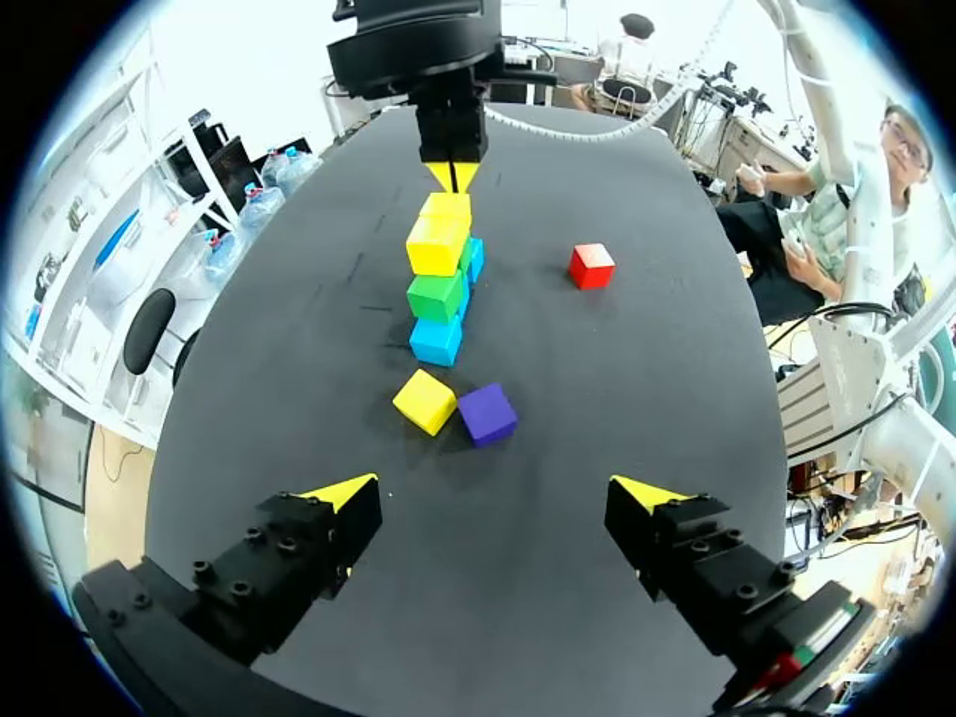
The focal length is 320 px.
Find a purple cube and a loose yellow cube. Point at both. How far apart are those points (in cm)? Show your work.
Purple cube: pixel (487, 413), depth ~ 20.0 cm
Loose yellow cube: pixel (424, 401), depth ~ 20.4 cm
Gap in the image plane ~ 4.2 cm
Depth gap = 20.4 - 20.0 = 0.4 cm
Distance = sqrt(gap in the image plane**2 + depth gap**2) = sqrt(4.2**2 + 0.4**2) = 4.2 cm
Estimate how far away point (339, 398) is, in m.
0.235
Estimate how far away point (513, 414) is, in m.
0.200
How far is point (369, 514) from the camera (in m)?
0.096
